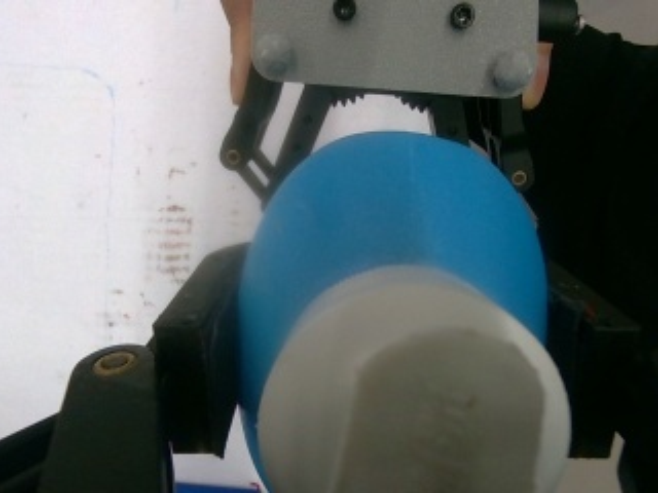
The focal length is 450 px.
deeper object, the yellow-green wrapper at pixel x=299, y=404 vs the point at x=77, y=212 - not in the image
Euclidean the point at x=48, y=257–the white cap at pixel x=408, y=401 - 0.45 meters
